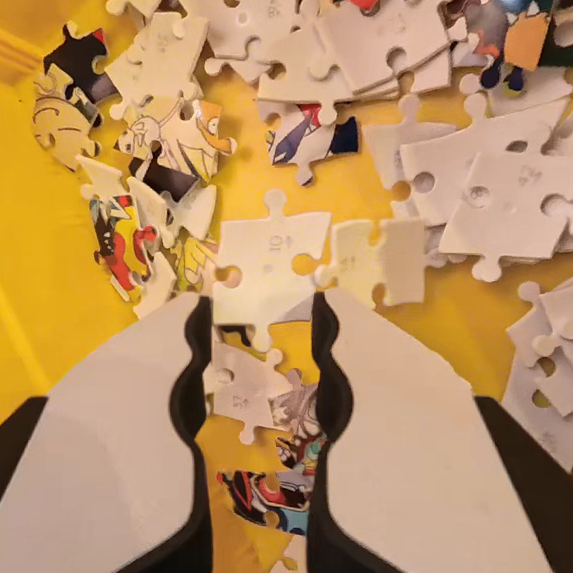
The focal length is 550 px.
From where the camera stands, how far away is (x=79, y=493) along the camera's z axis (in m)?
0.072

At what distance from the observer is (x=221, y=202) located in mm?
190

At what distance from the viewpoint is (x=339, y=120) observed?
17.4 cm

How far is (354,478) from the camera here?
7.6 cm

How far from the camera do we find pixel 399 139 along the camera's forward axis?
0.537 feet

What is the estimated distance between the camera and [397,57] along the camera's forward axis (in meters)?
0.166

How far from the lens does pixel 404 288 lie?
157 millimetres

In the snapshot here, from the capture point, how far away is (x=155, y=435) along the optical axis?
0.082 metres

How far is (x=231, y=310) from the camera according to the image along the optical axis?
5.56 inches
